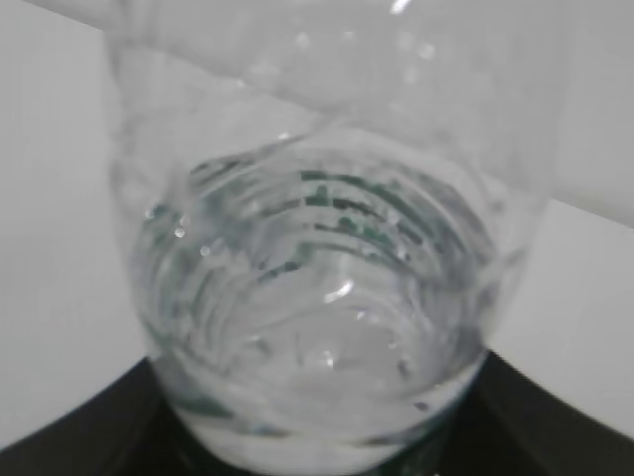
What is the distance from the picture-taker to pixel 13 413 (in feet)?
0.702

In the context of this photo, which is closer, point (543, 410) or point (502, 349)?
point (543, 410)

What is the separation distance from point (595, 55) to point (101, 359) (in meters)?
0.363

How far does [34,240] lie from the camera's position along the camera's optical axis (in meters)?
0.300

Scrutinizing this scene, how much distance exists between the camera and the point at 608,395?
253 millimetres

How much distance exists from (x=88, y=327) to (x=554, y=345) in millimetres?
254

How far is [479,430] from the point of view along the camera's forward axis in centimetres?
8.0

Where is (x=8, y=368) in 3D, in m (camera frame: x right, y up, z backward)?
(-0.146, -0.070, -0.231)

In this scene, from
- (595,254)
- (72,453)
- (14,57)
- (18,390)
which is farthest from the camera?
(14,57)

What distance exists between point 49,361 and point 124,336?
3.5cm

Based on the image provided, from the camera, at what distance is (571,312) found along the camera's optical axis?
0.980 ft

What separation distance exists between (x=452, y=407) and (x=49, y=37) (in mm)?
623

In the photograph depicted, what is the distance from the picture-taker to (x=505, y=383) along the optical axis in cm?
8.3

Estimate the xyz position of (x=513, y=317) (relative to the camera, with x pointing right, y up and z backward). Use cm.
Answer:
(11.6, -5.8, -29.2)

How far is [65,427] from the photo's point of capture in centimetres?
6.9

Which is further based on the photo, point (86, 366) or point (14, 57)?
point (14, 57)

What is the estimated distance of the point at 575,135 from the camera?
376 mm

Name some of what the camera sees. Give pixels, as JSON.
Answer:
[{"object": "bottle", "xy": [317, 259]}]
